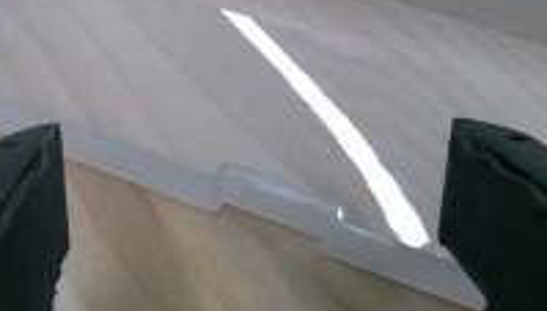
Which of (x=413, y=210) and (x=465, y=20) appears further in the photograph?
(x=465, y=20)

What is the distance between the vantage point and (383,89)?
5.54 inches

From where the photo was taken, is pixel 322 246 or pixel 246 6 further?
pixel 246 6

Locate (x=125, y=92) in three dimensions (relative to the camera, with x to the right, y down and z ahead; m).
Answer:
(-0.034, -0.015, 0.134)

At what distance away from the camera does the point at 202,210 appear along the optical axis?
0.408 ft

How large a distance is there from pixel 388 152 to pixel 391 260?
0.93 inches

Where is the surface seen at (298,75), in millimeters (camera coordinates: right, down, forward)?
(5, -19, 140)

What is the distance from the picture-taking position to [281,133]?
133 mm

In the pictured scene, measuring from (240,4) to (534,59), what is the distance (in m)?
0.071

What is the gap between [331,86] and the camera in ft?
0.458

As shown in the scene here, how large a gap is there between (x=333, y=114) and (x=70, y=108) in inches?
2.34

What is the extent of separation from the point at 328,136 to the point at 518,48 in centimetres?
5.3

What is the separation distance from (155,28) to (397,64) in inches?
2.29

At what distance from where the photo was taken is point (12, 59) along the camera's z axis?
0.134 m

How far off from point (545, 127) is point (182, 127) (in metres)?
0.081

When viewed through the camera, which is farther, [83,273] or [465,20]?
[465,20]

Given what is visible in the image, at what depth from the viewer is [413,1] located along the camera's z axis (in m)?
0.152

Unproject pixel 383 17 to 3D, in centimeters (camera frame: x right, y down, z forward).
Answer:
(2.7, -3.4, 14.9)

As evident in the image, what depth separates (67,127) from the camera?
124 millimetres

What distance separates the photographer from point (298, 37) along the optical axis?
14.5cm

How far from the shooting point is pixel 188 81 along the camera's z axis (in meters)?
0.136
